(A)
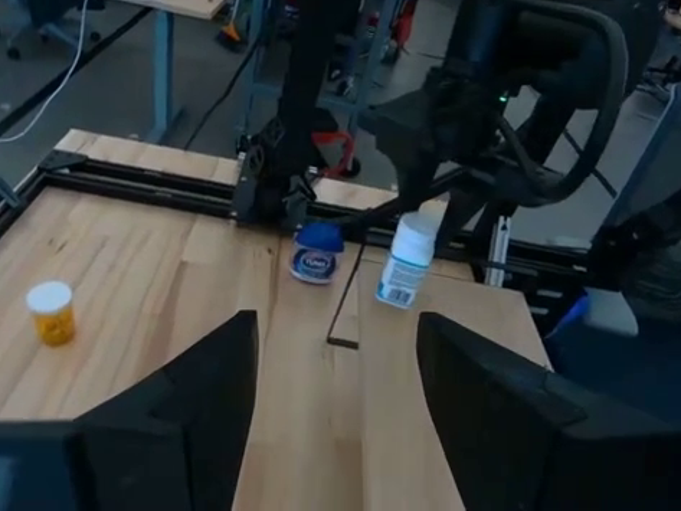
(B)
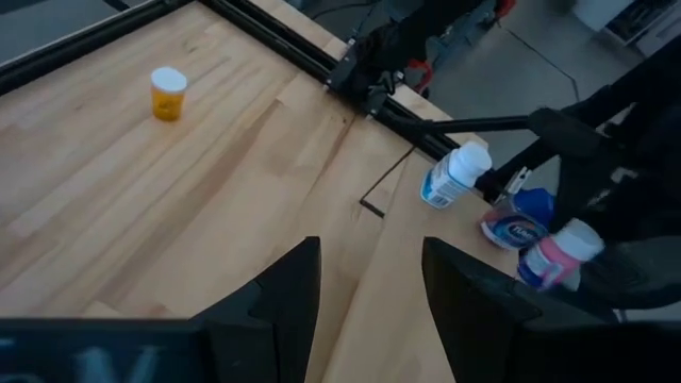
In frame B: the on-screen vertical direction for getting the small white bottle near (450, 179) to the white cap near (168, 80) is up
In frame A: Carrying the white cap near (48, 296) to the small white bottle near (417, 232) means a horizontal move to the right in the frame.
